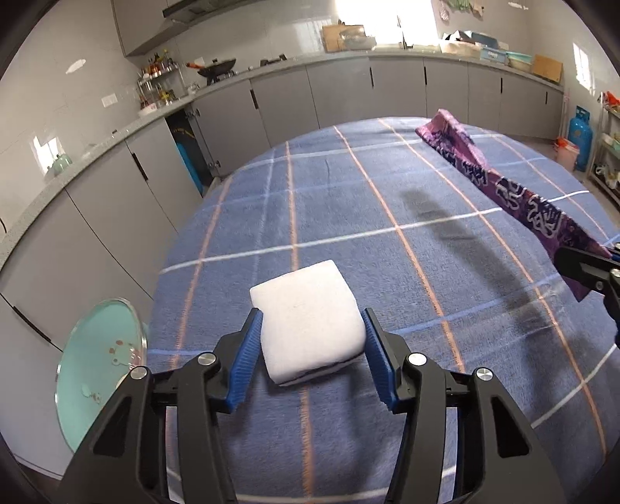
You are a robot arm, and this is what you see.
Input: Work out how far the surface at (233, 208) is from the camera's viewpoint. Tell me briefly.
Output: Seen from the camera, the surface at (233, 208) lies at a depth of 26.0 centimeters.
Input: Is the surface at (317, 269) nearer than 10 centimeters to the camera or not?
Output: nope
Input: In terms of distance from the camera, does the surface at (419, 399) exceed the surface at (291, 65)?
Output: nope
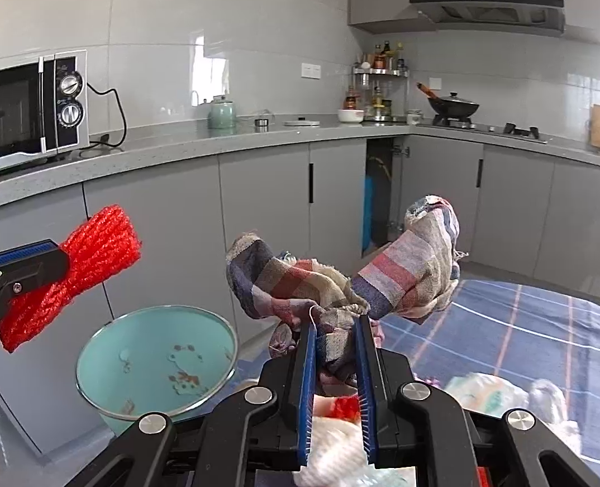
Input: Work out how far the surface at (142, 326) is from the camera's viewpoint. Tell me briefly.
Output: Seen from the camera, the surface at (142, 326) lies at a depth of 46.7 centimeters.
Input: Is the surface at (522, 76) nearer than 70 centimeters to the camera or not?
Output: nope
Input: In terms of distance from the camera, does the surface at (371, 366) exceed the surface at (172, 394)?
Output: nope
